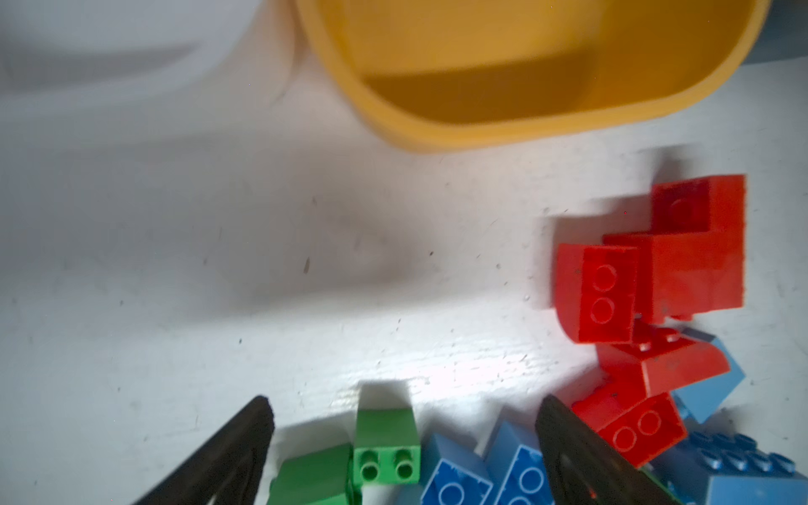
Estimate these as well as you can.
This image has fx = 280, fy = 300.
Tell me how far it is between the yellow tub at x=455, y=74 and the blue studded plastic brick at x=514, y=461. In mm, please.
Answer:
Around 191 millimeters.
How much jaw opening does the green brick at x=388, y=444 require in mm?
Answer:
Around 31 millimeters.
